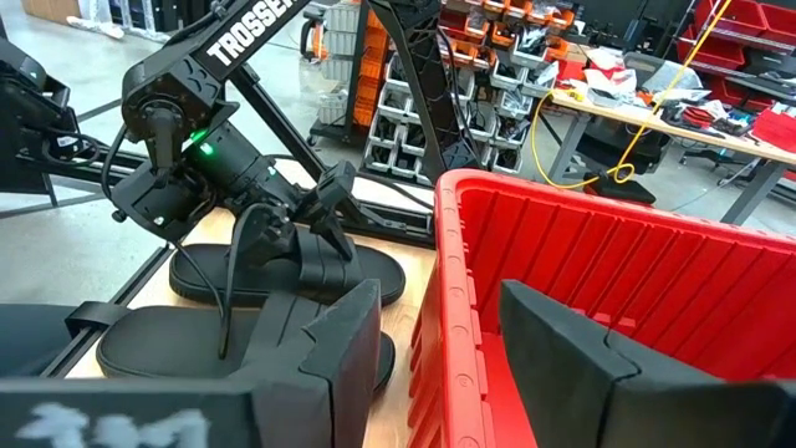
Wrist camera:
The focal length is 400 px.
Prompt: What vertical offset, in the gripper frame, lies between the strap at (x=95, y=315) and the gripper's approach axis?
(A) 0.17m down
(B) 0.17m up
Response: A

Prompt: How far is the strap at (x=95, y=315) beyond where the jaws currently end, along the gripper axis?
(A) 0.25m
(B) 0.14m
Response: A

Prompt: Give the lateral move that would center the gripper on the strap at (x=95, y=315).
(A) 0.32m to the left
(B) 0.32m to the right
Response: A

